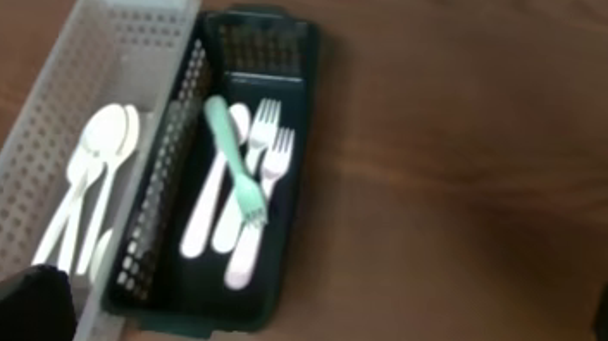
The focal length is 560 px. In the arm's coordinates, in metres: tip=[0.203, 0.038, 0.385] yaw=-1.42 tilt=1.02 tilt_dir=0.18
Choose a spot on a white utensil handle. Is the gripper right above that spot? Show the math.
White utensil handle: at (198, 228)
Spot straight below the gripper: below the picture
Offset right in the picture ≈ -0.139 m
Offset up in the picture ≈ 0.174 m
Picture right, in the arm's axes = (cos(yaw), sin(yaw)) = (cos(-1.42), sin(-1.42)) = (0.150, -0.989)
Picture up, in the arm's axes = (-sin(yaw), cos(yaw)) = (0.989, 0.150)
Move = offset right * picture right + offset up * picture up = -0.139 * (0.150, -0.989) + 0.174 * (0.989, 0.150) = (0.151, 0.164) m
Target = tip + move = (0.203, 0.038) + (0.151, 0.164) = (0.354, 0.202) m
Length of the move = sqrt(0.151^2 + 0.164^2) = 0.223 m
Lined up (within 0.02 m)? 0.223 >= 0.02, so no
